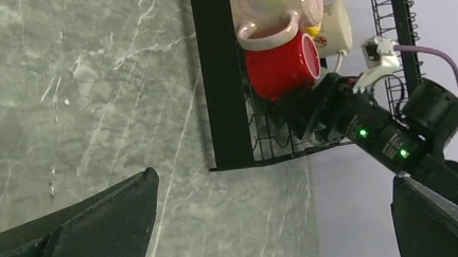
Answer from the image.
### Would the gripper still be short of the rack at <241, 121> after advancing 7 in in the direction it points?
Yes.

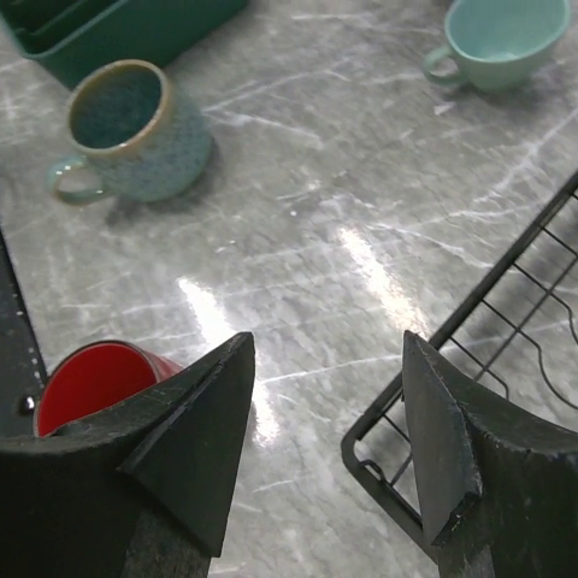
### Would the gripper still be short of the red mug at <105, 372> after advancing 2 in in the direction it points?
Yes.

